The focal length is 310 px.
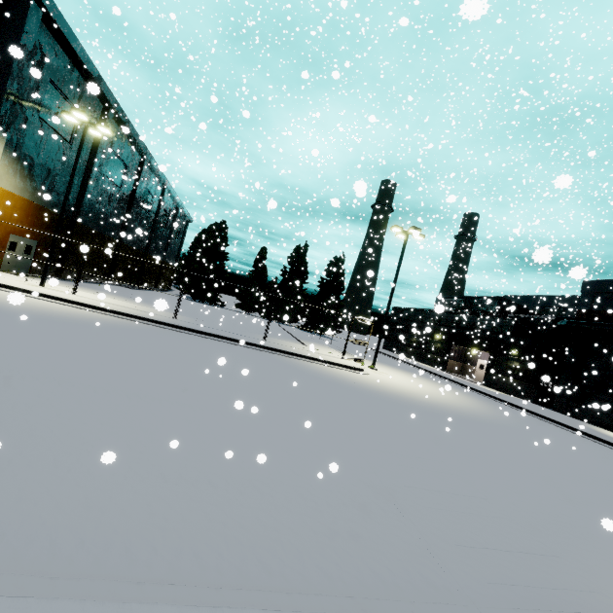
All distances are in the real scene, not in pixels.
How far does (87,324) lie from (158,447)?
32.4 ft

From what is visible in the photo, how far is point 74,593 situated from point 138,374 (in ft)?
20.4

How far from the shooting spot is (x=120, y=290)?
3123 centimetres

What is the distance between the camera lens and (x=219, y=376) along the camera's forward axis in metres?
9.23

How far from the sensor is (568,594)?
3.92 metres

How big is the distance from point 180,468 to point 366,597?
2830 millimetres

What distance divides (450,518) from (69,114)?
24570 millimetres

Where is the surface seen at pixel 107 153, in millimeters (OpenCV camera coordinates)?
(-18515, -14238, 29138)

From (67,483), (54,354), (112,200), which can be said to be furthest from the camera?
(112,200)

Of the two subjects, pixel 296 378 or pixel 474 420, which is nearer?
pixel 296 378

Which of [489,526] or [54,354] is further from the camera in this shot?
[54,354]

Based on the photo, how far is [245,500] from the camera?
4.09m

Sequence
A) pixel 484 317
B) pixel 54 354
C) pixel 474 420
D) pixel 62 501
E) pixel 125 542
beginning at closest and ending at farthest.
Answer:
pixel 125 542, pixel 62 501, pixel 54 354, pixel 474 420, pixel 484 317

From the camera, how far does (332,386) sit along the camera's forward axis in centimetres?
1273

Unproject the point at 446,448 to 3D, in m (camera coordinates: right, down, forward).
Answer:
(3.88, 3.94, 8.62)

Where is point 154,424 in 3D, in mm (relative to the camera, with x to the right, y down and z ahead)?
(-2696, 2096, 5520)

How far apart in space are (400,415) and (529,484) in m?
4.02

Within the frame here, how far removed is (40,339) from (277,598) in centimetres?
958

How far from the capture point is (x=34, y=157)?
20.6 metres

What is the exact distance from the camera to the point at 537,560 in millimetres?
4462

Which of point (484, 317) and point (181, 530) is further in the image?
point (484, 317)

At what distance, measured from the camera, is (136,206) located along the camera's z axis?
38.9m

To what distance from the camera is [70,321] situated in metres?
12.0
